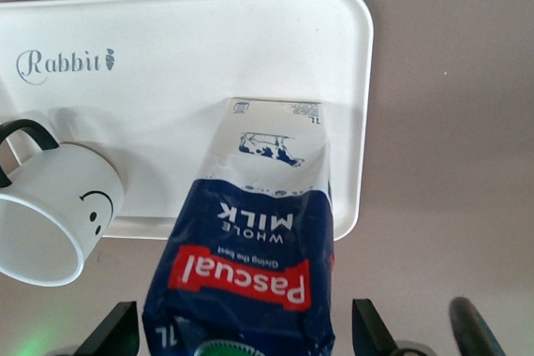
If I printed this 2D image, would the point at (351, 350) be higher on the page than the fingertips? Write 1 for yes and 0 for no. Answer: 0
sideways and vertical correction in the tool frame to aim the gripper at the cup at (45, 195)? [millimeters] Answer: 150 mm left, 33 mm up
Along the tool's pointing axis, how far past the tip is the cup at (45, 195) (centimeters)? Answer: 10.3 cm
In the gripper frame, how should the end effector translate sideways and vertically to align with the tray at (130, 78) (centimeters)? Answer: 9.7 cm left, 12.0 cm up
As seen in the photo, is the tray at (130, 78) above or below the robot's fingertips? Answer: above
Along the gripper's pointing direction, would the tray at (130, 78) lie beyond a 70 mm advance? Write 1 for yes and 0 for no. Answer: 1
